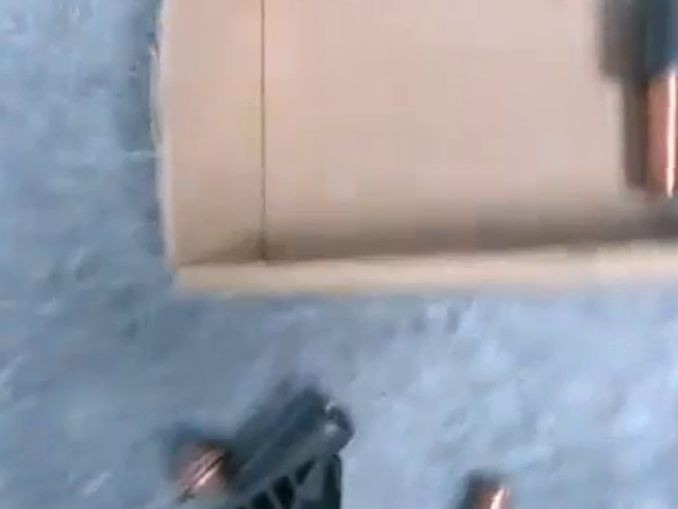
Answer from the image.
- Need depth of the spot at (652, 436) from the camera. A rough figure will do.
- 21 centimetres
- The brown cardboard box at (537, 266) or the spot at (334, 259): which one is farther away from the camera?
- the spot at (334, 259)
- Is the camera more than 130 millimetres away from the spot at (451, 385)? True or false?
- true
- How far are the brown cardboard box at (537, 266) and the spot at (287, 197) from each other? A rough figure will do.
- 9 centimetres
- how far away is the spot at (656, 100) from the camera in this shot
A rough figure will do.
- 21 centimetres
